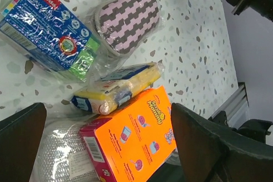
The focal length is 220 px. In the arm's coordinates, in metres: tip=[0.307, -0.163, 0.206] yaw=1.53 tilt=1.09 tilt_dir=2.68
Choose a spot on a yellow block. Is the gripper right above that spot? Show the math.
Yellow block: at (118, 86)
Where the gripper would land: (24, 98)
Error right in the picture: about 0.105 m
Error up in the picture: about 0.018 m
Picture right, in the arm's axes = (cos(yaw), sin(yaw)) = (cos(1.53), sin(1.53)) = (0.041, 0.999)
Picture up, in the arm's axes = (-sin(yaw), cos(yaw)) = (-0.999, 0.041)
Move = error right * picture right + error up * picture up = 0.105 * (0.041, 0.999) + 0.018 * (-0.999, 0.041) = (-0.014, 0.106) m
Target = tip + move = (0.307, -0.163) + (-0.014, 0.106) = (0.293, -0.057) m
Distance to move = sqrt((-0.014)^2 + 0.106^2) = 0.107 m
Lined up (within 0.02 m)? 0.107 >= 0.02, so no
